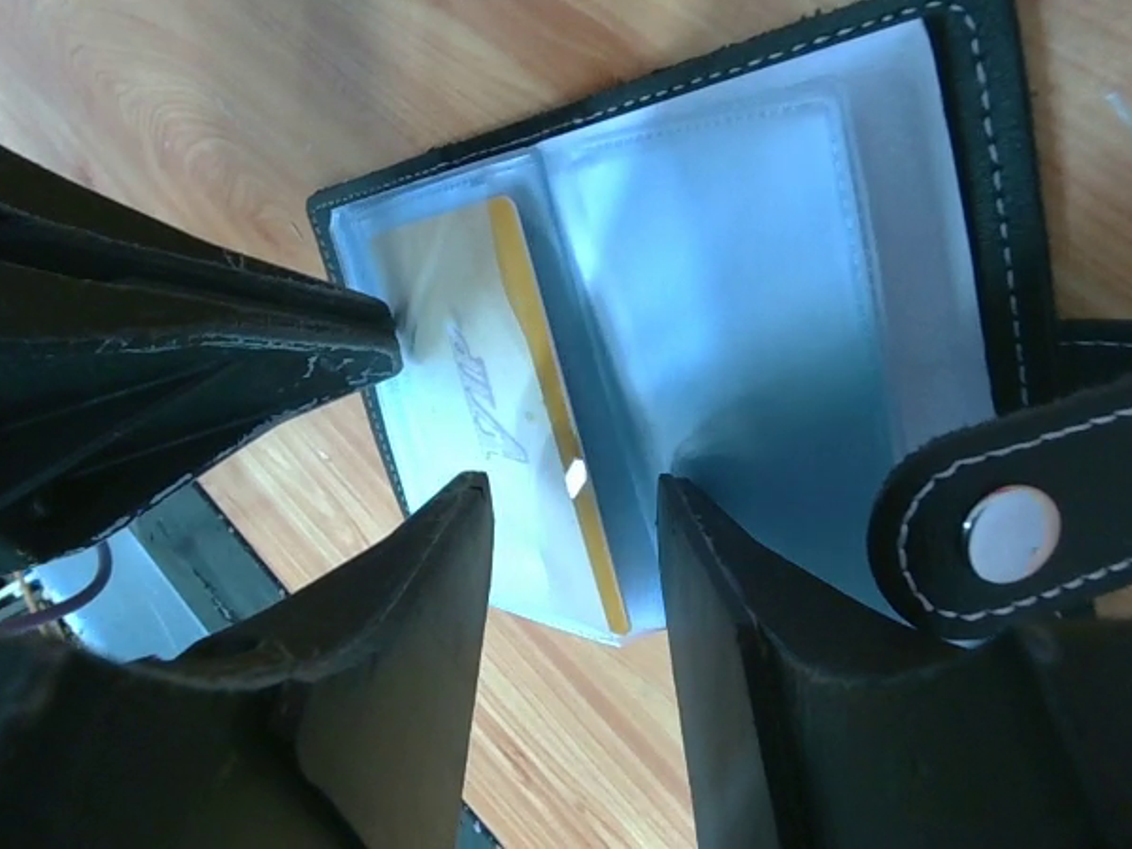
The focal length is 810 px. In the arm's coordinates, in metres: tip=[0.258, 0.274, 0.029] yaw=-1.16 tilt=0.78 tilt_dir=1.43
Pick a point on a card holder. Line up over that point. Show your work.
Card holder: at (787, 338)
Going straight down, the gripper lands at: (570, 476)
Offset right in the image: about 0.040 m
Offset up in the image: about 0.038 m
Image right, in the arm's axes = (cos(yaw), sin(yaw)) = (cos(-1.16), sin(-1.16)) = (0.399, -0.917)
Image up, in the arm's axes = (-sin(yaw), cos(yaw)) = (0.917, 0.399)
Move = offset right * image right + offset up * image up = 0.040 * (0.399, -0.917) + 0.038 * (0.917, 0.399) = (0.051, -0.022) m
Goal = tip + move = (0.258, 0.274) + (0.051, -0.022) = (0.309, 0.252) m
Length of the move = sqrt(0.051^2 + (-0.022)^2) = 0.056 m
Lined up before the move (within 0.02 m)? 0.056 >= 0.02, so no
